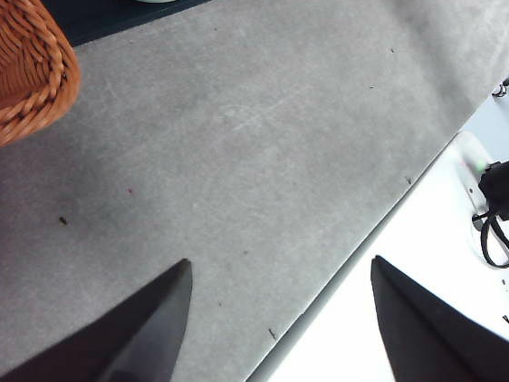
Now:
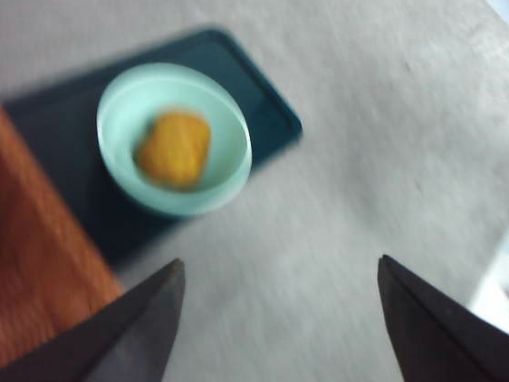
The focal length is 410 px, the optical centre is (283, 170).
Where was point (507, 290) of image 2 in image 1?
[467, 161]
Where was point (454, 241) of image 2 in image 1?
[421, 108]
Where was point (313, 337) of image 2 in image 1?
[274, 160]
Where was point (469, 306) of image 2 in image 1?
[430, 167]
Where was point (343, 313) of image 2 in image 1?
[307, 146]
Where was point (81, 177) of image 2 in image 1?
out of view
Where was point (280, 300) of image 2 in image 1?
[242, 120]
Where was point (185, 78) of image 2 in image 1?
out of view
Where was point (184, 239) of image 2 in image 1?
[137, 36]
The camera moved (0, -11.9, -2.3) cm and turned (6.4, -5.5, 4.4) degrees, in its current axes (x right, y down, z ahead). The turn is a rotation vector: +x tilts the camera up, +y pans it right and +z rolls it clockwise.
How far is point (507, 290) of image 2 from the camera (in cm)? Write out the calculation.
In image 1: (467, 161)
Lens distortion: small
Without the rotation = (467, 161) rotated by (-6.4, 5.5, -4.4) degrees = (517, 191)
Shift in y = 191 - 290 = -99 px
Pixels from centre = 191 - 170 = 21 px
Depth = (focal length * move down - pixels from centre * move ahead) / shift = (410 * (-11.9) - 21 * (-2.3)) / (-99) = (-4879 - (-48.3)) / (-99) = -4830.7 / (-99) = 48.8 cm
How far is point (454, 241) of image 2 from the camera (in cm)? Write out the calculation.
In image 1: (421, 108)
Lens distortion: small
Without the rotation = (421, 108) rotated by (-6.4, 5.5, -4.4) degrees = (461, 141)
Shift in y = 141 - 241 = -100 px
Pixels from centre = 141 - 170 = -29 px
Depth = (focal length * move down - pixels from centre * move ahead) / shift = (410 * (-11.9) - (-29) * (-2.3)) / (-100) = (-4879 - 66.7) / (-100) = -4945.7 / (-100) = 49.5 cm
